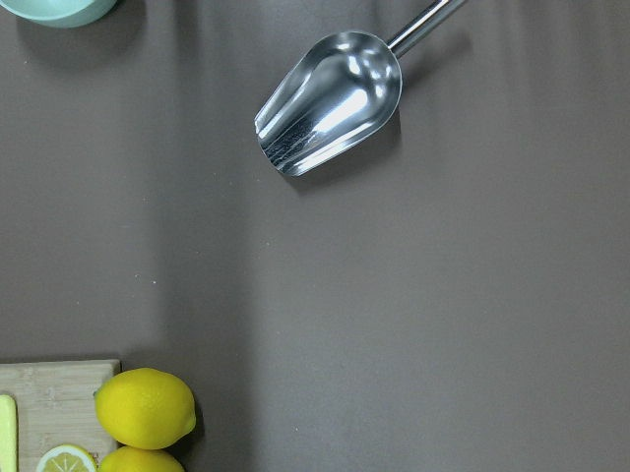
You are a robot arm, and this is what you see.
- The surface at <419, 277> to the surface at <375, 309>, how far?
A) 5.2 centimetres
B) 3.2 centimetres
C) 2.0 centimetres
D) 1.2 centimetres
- A
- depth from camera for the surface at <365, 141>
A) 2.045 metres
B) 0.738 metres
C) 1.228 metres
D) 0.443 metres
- D
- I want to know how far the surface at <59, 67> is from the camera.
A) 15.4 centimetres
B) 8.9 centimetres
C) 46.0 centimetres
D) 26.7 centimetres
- C
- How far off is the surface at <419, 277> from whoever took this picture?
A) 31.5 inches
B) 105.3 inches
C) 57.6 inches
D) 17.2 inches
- D
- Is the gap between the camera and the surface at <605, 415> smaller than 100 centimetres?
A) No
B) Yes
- B
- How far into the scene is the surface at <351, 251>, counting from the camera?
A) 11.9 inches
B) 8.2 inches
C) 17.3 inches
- C
